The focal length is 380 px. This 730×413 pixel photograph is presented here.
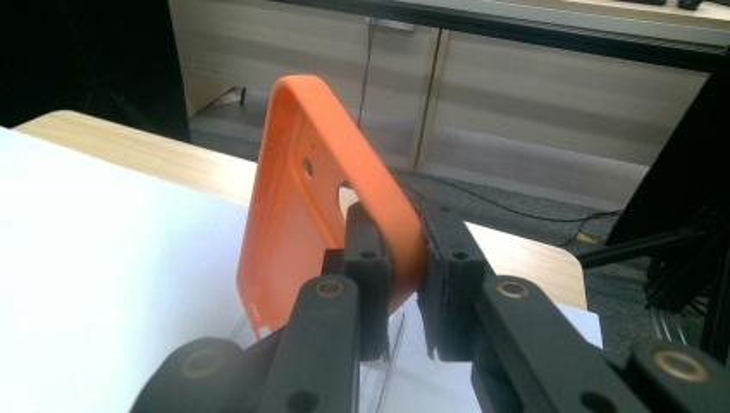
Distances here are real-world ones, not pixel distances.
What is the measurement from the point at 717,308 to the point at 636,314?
0.830 feet

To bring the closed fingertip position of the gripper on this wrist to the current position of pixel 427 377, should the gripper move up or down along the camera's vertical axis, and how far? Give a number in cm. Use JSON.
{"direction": "down", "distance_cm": 12.7}

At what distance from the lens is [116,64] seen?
4.347ft

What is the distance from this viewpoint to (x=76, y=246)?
36.3cm

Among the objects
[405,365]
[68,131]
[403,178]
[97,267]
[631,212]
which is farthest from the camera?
[403,178]

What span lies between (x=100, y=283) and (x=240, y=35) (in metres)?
1.418

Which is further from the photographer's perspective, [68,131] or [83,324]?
[68,131]

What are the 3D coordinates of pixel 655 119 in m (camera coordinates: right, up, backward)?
(0.986, 0.292, -1.258)

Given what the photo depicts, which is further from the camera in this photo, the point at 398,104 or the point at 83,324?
the point at 398,104

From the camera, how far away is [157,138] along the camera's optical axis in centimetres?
55.3

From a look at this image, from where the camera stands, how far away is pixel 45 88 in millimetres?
1323

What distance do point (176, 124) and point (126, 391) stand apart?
1386mm

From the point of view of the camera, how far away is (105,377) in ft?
0.894

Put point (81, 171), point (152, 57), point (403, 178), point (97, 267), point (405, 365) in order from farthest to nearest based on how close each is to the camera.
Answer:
point (403, 178) > point (152, 57) > point (81, 171) > point (97, 267) > point (405, 365)

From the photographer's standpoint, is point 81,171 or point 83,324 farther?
point 81,171

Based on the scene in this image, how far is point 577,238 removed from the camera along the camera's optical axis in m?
1.486

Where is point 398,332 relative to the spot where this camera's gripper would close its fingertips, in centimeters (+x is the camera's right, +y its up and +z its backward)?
(2.0, -10.1, -20.4)

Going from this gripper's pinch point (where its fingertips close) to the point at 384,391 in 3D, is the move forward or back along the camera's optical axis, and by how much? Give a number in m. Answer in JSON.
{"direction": "forward", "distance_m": 0.163}

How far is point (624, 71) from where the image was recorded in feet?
3.926

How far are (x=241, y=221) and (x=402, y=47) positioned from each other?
3.760ft

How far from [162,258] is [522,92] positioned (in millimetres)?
1314

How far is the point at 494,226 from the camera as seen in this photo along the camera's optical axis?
152.4 centimetres

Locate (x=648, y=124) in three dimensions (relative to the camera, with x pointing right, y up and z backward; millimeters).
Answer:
(975, 278, -1274)

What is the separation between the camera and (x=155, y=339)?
0.975ft

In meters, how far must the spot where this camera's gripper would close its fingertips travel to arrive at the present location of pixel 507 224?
1.535

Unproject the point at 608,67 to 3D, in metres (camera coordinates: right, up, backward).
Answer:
(0.792, 0.447, -1.203)

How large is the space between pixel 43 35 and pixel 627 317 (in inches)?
84.47
